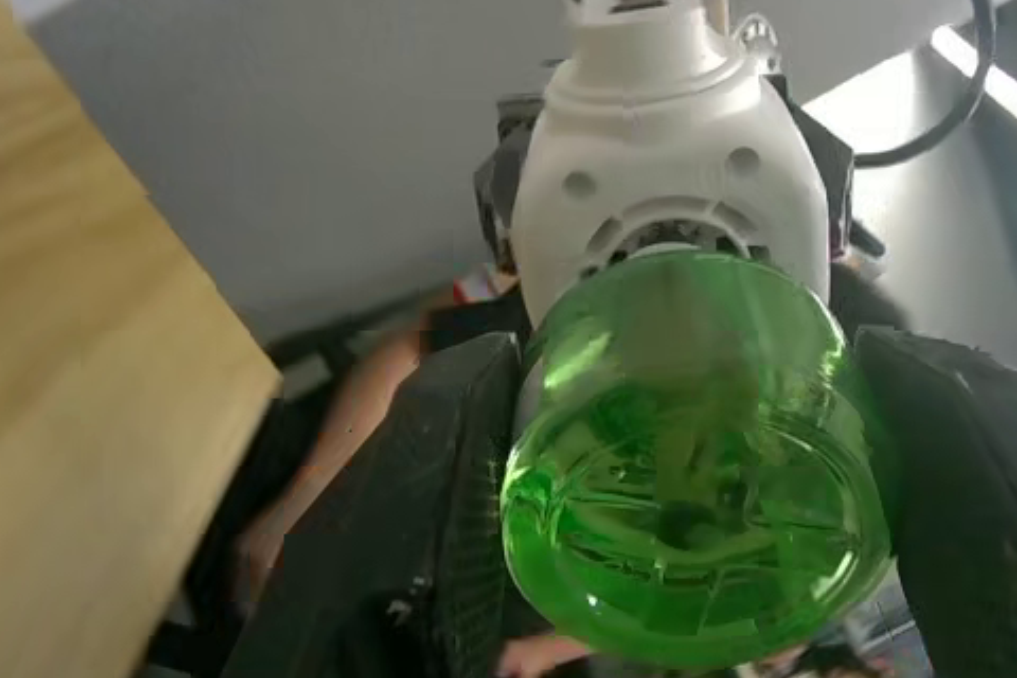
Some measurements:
the bottle located at (691, 507) how wide 35 mm
Depth estimate for the bottle located at (691, 507), please. 85 mm
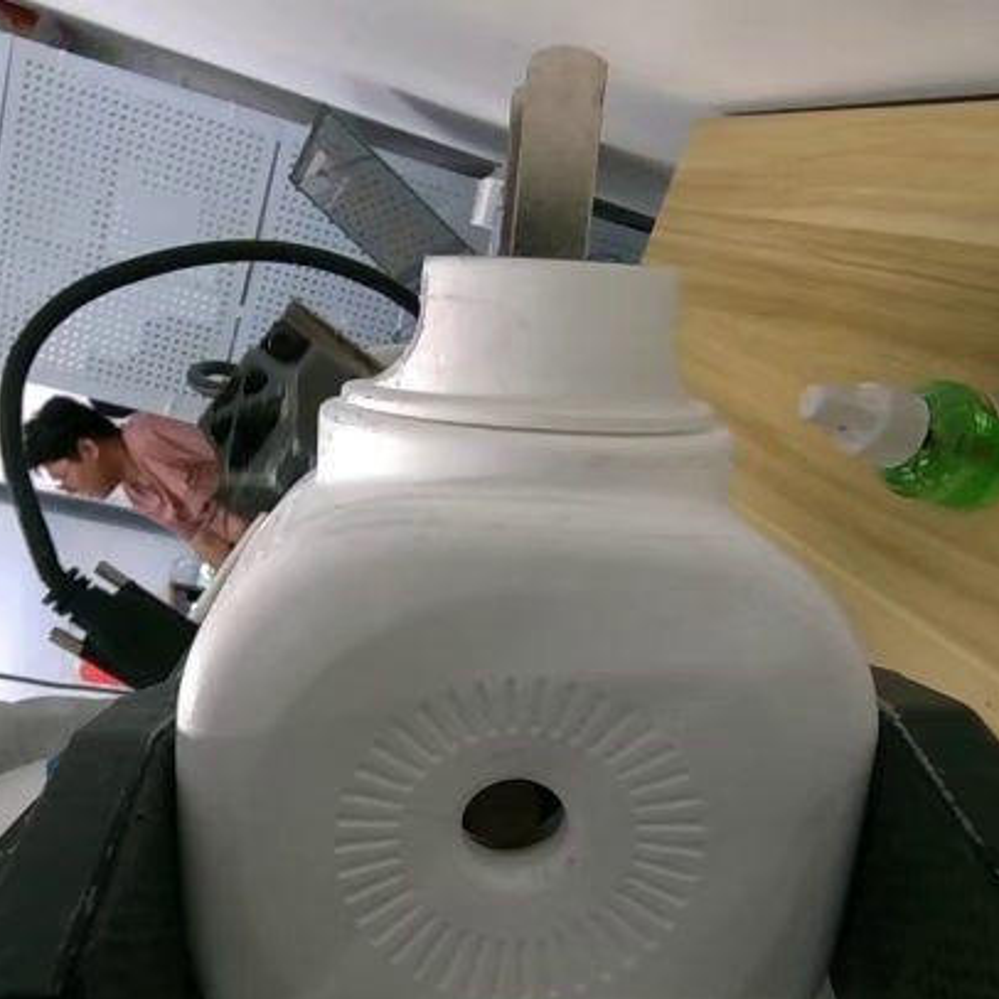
the white cap located at (874, 419) how wide 26 mm
Depth estimate for the small green bottle located at (946, 444), please. 336 mm
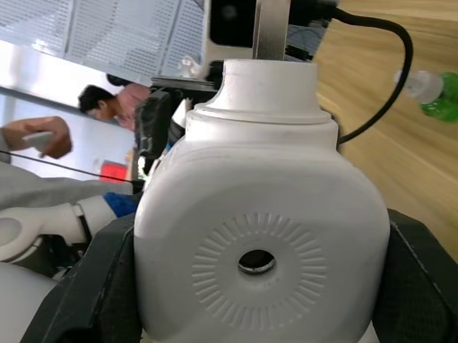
Depth estimate for the bottle located at (446, 96), please. 328 mm
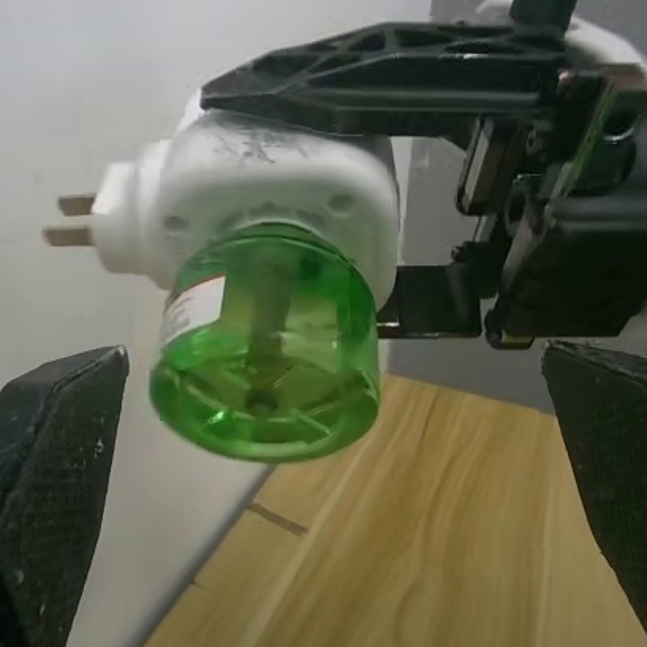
Depth estimate for the bottle located at (266, 366), please. 100 mm
